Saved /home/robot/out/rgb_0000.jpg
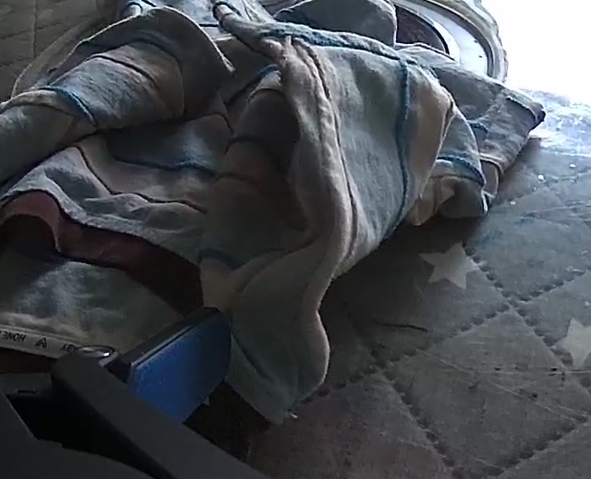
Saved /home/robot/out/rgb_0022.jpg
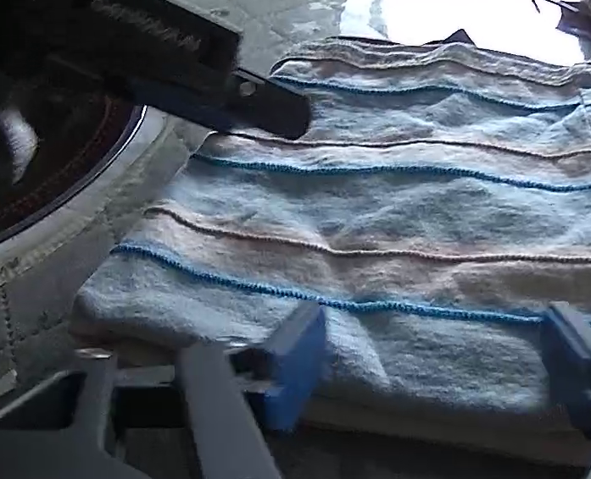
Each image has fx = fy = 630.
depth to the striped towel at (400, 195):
8.6 in
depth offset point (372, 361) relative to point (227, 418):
3.6 in
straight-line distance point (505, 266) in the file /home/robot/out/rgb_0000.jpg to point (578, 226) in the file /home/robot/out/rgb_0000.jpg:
1.7 in
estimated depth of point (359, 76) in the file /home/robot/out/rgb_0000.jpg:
7.4 in
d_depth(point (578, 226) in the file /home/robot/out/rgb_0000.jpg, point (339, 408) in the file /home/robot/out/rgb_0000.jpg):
2.1 in
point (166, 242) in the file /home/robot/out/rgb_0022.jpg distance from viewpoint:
8.8 in
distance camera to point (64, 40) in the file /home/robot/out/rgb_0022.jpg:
6.3 in
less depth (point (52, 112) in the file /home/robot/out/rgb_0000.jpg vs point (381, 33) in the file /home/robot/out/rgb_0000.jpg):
point (52, 112) in the file /home/robot/out/rgb_0000.jpg
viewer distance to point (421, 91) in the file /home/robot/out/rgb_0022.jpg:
10.7 in
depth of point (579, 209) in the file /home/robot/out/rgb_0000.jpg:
10.2 in
